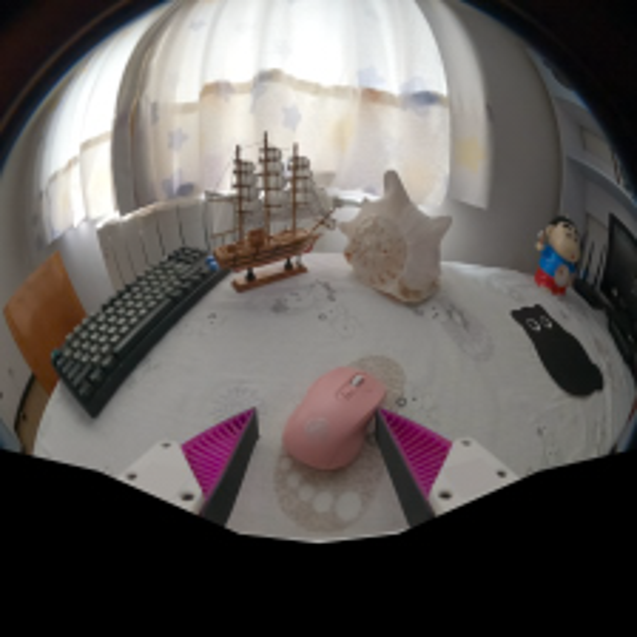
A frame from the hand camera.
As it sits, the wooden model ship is 7.9 inches tall.
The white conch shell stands 6.2 inches high.
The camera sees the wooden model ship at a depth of 12.8 inches.
